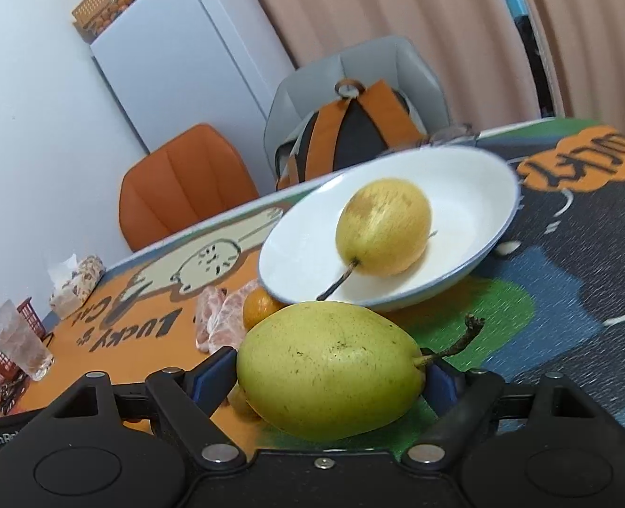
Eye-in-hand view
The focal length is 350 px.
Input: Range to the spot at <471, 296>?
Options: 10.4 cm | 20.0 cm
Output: 20.0 cm
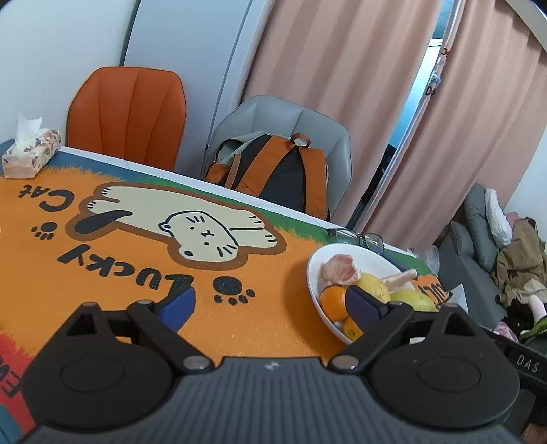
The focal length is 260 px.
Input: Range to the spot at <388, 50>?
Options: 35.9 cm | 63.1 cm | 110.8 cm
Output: 110.8 cm
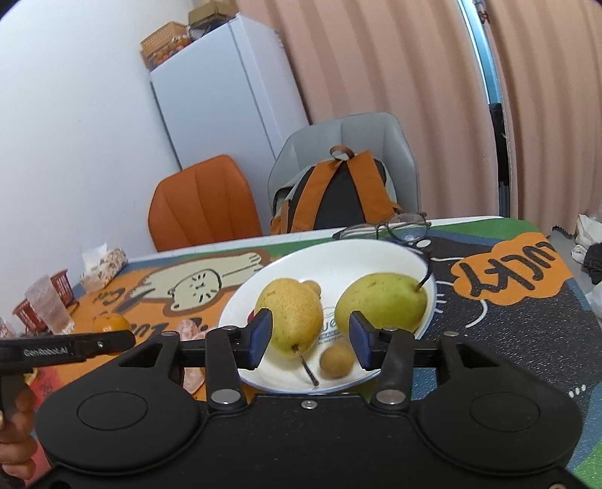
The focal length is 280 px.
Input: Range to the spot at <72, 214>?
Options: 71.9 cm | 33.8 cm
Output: 71.9 cm
